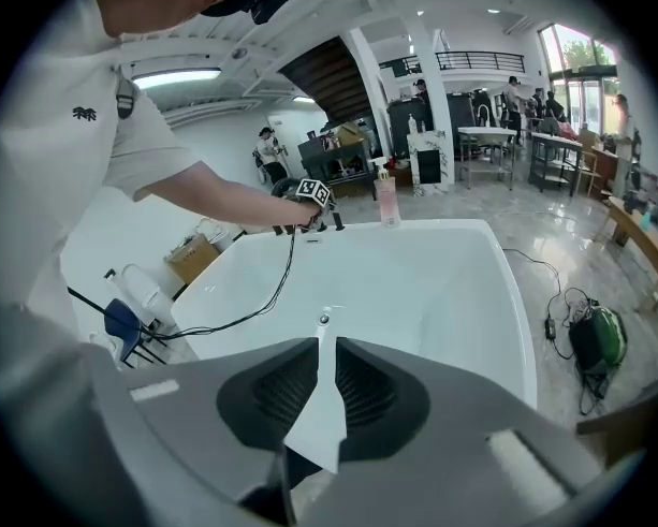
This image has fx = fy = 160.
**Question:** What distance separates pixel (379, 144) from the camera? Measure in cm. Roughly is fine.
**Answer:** The depth is 247 centimeters.

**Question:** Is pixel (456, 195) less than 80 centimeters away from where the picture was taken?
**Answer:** no

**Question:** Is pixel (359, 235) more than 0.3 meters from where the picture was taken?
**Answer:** yes

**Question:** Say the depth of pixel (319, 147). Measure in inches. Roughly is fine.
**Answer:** That's 98 inches.

